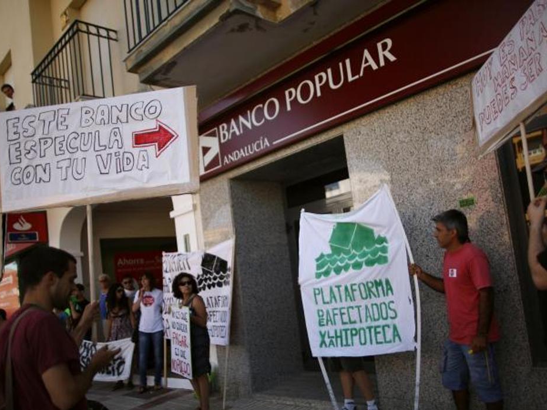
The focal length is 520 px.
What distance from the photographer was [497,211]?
14.0 ft

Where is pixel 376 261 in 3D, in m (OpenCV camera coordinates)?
(0.94, 0.51, 4.65)

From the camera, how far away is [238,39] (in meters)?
5.76

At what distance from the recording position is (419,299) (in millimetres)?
4141

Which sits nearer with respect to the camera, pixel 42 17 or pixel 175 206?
pixel 175 206

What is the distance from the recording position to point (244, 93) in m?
6.77

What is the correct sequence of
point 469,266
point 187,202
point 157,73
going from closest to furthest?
point 469,266 → point 157,73 → point 187,202

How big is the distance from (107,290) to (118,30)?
4.65m

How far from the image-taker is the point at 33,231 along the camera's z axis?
12.2 meters

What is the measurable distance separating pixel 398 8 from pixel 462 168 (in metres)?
1.64

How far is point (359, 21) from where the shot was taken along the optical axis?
5.27m

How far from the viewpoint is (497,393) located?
384 cm

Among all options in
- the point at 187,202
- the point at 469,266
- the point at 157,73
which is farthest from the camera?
the point at 187,202

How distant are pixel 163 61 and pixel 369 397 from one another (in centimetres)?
439

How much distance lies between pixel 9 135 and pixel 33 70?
7389 millimetres

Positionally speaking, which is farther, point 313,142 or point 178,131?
point 313,142

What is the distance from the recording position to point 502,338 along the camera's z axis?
4.19 metres

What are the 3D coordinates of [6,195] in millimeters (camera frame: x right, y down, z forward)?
(-2259, -82, 4476)

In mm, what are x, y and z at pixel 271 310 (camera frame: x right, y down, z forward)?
(-29, 1445, 7107)

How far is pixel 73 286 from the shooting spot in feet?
9.45

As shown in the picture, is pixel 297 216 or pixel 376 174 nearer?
pixel 376 174

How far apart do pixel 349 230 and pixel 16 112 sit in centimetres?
316

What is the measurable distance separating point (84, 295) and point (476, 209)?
32.9ft
